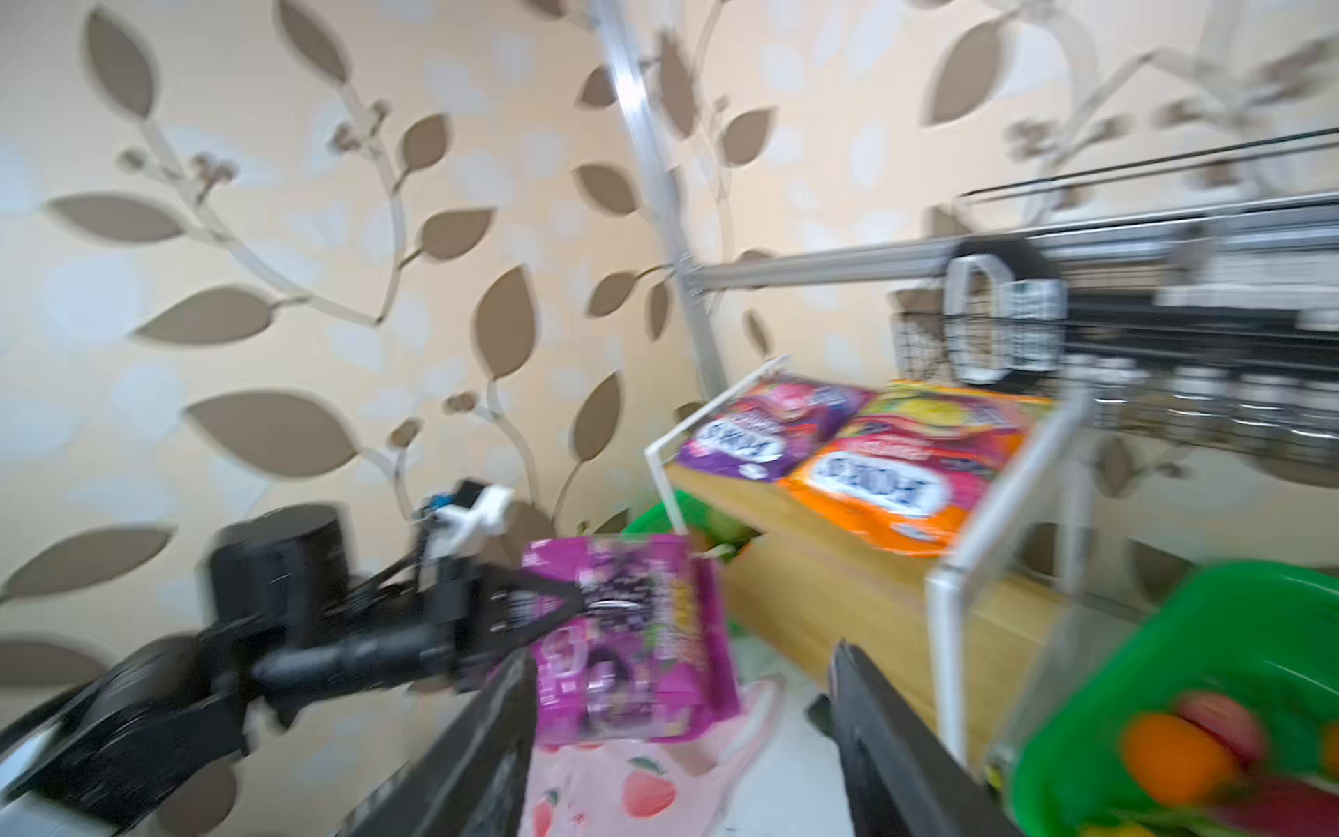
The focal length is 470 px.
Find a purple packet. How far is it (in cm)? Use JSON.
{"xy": [788, 416], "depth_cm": 43.1}
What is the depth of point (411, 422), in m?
0.625
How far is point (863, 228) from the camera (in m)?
0.600
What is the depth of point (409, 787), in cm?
6.1
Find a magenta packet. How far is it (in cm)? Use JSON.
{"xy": [634, 664], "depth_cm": 33.6}
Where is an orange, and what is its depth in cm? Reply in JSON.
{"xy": [1174, 757], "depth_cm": 38.1}
